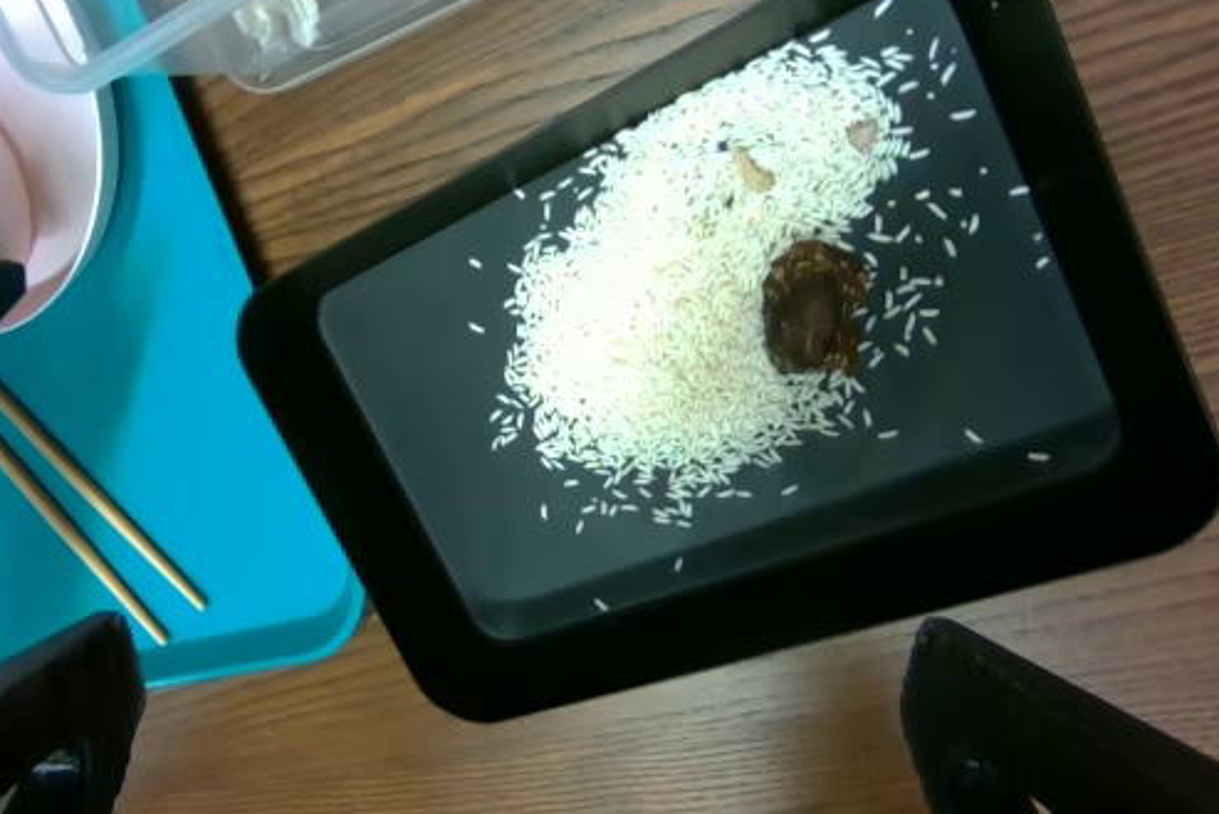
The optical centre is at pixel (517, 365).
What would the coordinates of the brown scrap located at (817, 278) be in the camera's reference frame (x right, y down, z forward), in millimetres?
(98, -28, 262)
